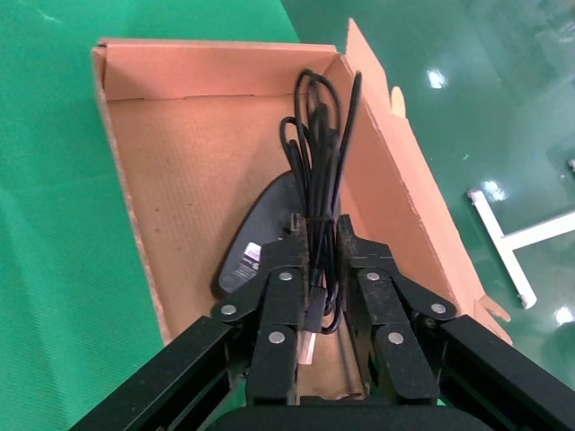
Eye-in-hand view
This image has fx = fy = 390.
How far is it from the mouse @ (267, 229) over to the box floor @ (181, 180) in cm? Roughly is fine. Answer in a sentence. Answer: The box floor @ (181, 180) lies at a distance from the mouse @ (267, 229) of about 7 cm.
How far back from the lens is the mouse @ (267, 229) in cm? Roughly is fine. Answer in a sentence. Answer: The mouse @ (267, 229) lies at roughly 27 cm from the camera.
Please estimate how far the surface at (352, 375) lies from the surface at (393, 206). I need it in cm. Roughly is fine. Answer in a sentence. Answer: The surface at (393, 206) lies at a distance from the surface at (352, 375) of about 13 cm.
what is distance of the surface at (287, 343) to the camera
I need it in cm. Roughly is fine. Answer in a sentence. Answer: From where the picture was taken, the surface at (287, 343) is about 9 cm away.
How far back from the lens is the box floor @ (181, 180) in cm? Roughly is fine. Answer in a sentence. Answer: The distance between the lens and the box floor @ (181, 180) is 28 cm.
need distance the surface at (14, 348) to the surface at (287, 343)
I need it in cm. Roughly is fine. Answer in a sentence. Answer: The Euclidean distance from the surface at (14, 348) to the surface at (287, 343) measures 19 cm.
